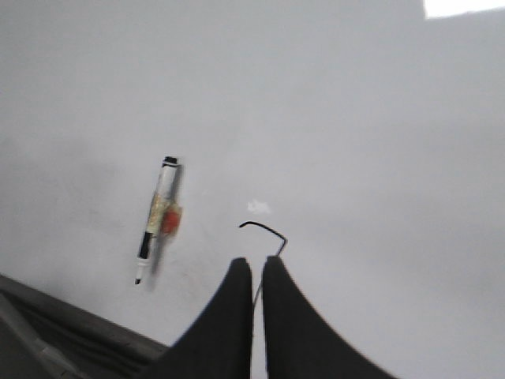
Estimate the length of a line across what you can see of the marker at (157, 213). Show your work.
Real size ≈ 13.9 cm
Edge pixels: (138, 283), (173, 158)
Size in the image = √((173 - 138)² + (283 - 158)²) = 130 px
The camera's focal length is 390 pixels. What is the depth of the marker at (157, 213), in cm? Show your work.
Depth = focal length × real size / size in the image = 390 × 13.9 / 130 = 41.7 cm
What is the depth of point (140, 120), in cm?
45.2
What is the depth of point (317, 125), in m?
0.338
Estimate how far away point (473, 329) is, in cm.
26.9
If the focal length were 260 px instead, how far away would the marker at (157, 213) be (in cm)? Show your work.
Depth = focal length × real size / size in the image = 260 × 13.9 / 130 = 27.8 cm
